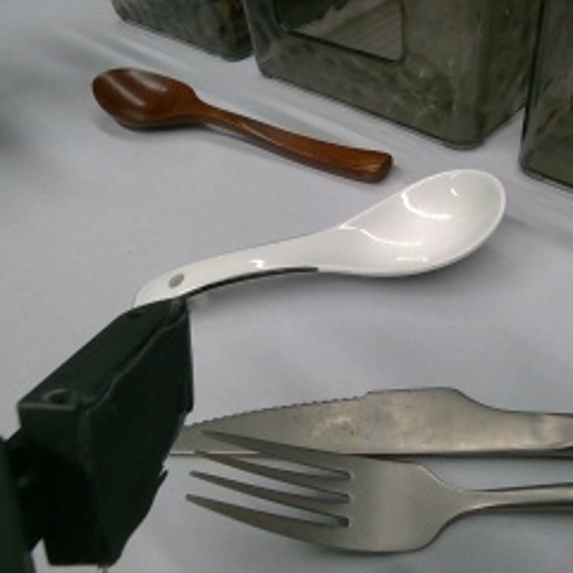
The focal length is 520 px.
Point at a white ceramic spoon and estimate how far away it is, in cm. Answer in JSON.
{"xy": [428, 225], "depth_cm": 18.2}
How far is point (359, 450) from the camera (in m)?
0.14
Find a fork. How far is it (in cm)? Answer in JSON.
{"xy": [385, 504], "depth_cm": 12.9}
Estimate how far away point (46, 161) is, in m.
0.27
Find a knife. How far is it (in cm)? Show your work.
Pixel: (421, 421)
Endpoints: (397, 389), (397, 453)
Size in pixels = 453 - 389 = 64 px
Real size ≈ 1.9 cm
Depth = focal length · real size / size in pixels = 520 · 1.9 / 64 = 15.4 cm
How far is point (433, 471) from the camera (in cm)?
13.5
